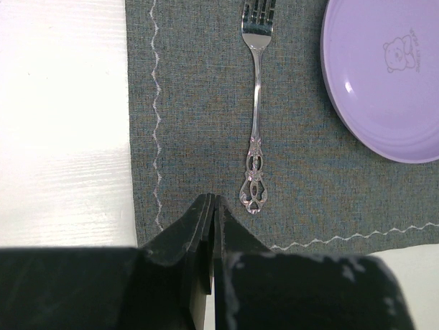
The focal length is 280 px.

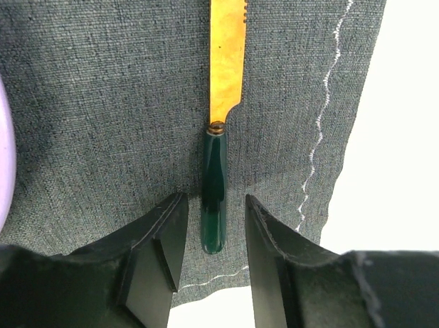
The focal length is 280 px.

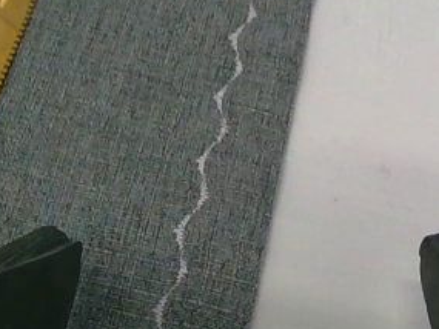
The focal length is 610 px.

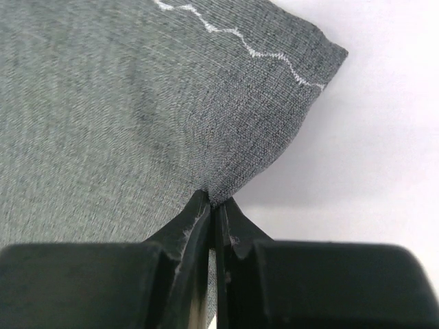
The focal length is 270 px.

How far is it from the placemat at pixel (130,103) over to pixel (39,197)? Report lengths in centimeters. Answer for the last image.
My estimate is 8.5 cm.
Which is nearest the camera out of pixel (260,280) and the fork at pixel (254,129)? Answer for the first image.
Pixel (260,280) sits closer.
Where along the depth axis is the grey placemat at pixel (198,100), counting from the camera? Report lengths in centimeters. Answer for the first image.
That's 22.7 cm.
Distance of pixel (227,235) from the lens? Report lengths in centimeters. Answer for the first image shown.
8.8 cm.
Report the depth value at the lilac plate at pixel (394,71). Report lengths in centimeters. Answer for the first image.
Around 25.9 cm.
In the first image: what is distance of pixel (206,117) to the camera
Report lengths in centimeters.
It's roughly 22.9 cm from the lens.
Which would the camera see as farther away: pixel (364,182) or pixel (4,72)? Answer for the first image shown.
I'd go with pixel (364,182).
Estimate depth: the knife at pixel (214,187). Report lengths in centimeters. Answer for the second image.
Close to 14.7 cm.
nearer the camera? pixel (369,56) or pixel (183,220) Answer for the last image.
Pixel (183,220) is closer.
